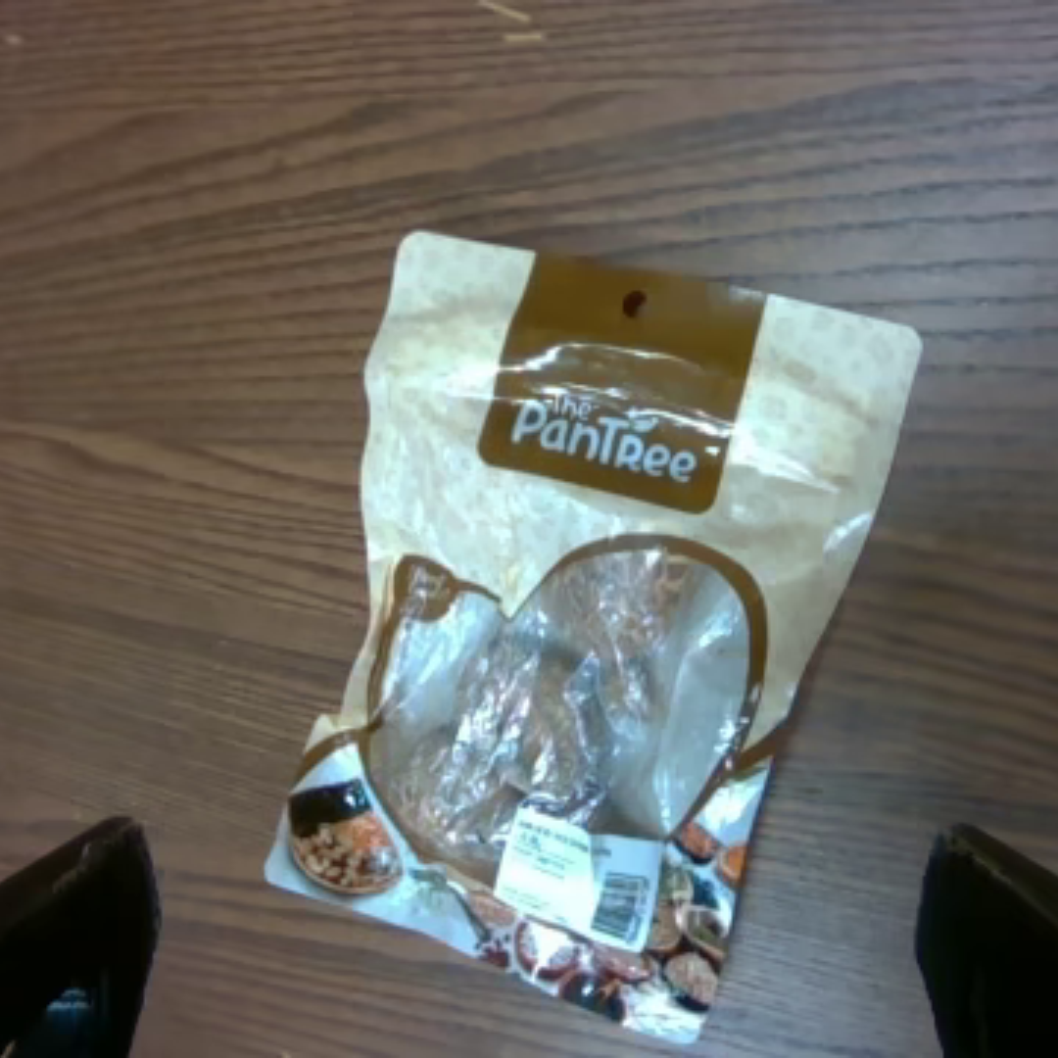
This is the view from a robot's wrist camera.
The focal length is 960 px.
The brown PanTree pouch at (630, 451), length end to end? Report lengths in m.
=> 0.225 metres
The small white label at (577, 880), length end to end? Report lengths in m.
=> 0.047 metres
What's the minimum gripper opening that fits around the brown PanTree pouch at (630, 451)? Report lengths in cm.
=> 14.1 centimetres
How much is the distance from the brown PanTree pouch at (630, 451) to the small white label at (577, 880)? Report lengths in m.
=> 0.133 metres
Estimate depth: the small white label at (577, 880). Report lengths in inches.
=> 11.5 inches
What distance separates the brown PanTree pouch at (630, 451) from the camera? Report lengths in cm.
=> 27.2 centimetres
